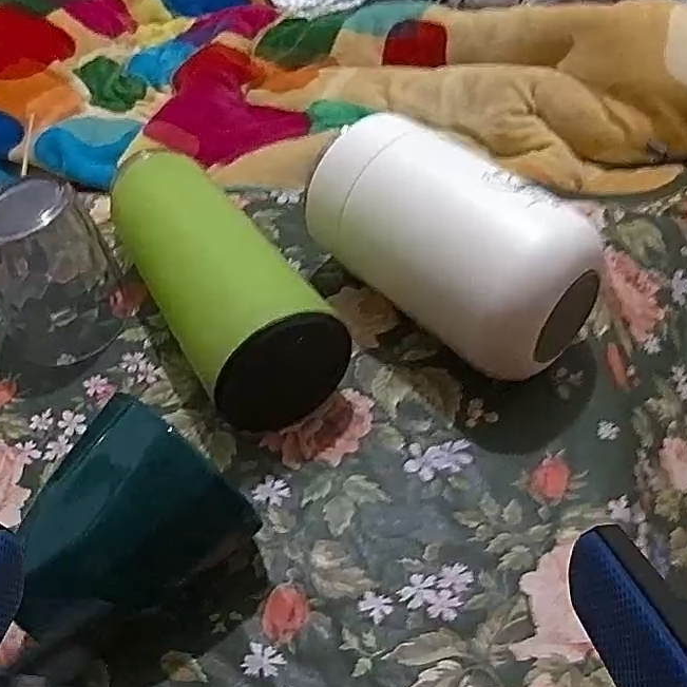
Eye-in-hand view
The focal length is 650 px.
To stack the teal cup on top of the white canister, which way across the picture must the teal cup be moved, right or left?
right
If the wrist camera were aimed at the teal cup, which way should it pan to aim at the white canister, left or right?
right
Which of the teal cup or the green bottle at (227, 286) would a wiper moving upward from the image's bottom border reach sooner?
the teal cup
